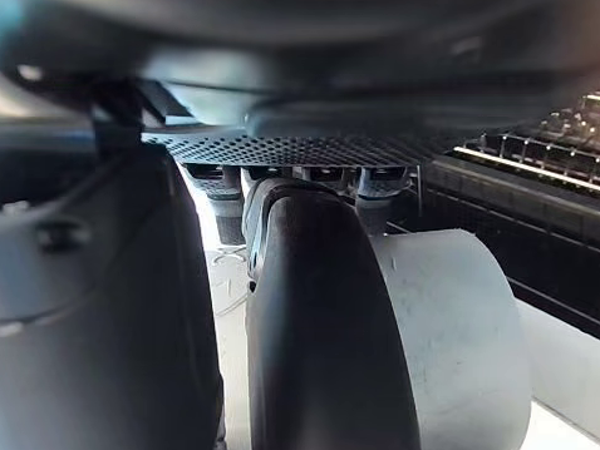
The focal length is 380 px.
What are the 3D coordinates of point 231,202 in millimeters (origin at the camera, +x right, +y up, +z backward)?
(-27, 9, -145)

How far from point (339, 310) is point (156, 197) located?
0.045 m

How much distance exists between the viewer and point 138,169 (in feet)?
0.198

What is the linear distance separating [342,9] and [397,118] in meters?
0.024

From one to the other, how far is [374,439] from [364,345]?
1.8 cm

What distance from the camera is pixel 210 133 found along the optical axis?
7.9 cm

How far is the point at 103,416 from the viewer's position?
60mm

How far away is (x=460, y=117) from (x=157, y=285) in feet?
0.195

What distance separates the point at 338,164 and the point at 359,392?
55 mm

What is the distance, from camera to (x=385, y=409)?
76 millimetres

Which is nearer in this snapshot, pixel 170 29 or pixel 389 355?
pixel 170 29

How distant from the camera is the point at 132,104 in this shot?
6.0cm

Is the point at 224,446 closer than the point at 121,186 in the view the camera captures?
No

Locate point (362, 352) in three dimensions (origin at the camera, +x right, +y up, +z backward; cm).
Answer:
(1.3, -2.7, -8.0)

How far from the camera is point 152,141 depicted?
7.9cm

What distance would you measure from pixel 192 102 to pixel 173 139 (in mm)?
22

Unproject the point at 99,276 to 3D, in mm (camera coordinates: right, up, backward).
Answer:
(-30, -8, -56)

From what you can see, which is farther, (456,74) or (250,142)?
(250,142)

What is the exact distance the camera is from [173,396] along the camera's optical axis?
69mm

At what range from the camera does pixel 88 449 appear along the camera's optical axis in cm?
6.0

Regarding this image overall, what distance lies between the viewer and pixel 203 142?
8.3 cm
